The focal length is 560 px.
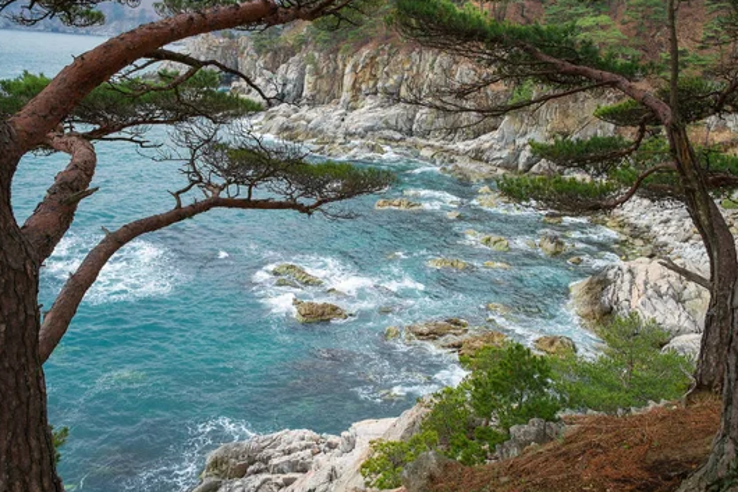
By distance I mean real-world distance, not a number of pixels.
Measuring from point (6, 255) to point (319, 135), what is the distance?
35.2 meters

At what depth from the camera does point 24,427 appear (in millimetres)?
1904

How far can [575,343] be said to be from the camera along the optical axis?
46.0 feet

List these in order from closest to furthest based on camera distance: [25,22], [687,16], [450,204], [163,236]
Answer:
1. [25,22]
2. [163,236]
3. [450,204]
4. [687,16]

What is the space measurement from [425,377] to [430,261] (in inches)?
260

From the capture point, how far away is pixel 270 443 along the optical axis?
9.61 metres

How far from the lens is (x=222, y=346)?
14.4m

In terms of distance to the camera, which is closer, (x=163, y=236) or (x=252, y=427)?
(x=252, y=427)

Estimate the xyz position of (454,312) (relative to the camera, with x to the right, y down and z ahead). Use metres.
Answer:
(2.37, 1.85, 15.60)

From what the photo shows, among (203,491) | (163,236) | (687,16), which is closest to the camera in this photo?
(203,491)

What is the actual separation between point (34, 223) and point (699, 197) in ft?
14.8

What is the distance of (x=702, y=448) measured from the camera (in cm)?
311

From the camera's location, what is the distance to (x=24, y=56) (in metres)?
68.3

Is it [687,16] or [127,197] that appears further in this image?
[687,16]

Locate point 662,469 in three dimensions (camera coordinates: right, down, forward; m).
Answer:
(1.57, 1.19, 3.04)

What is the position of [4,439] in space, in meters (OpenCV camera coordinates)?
(-1.20, 0.64, 1.85)

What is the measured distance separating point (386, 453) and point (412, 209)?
18506 millimetres

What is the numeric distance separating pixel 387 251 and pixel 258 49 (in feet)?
133

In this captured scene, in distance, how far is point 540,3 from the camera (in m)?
41.4

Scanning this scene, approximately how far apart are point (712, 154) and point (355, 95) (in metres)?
35.9

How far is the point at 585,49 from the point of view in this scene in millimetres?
6115

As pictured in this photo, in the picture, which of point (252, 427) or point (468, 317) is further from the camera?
point (468, 317)

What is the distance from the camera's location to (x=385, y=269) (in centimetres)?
1836
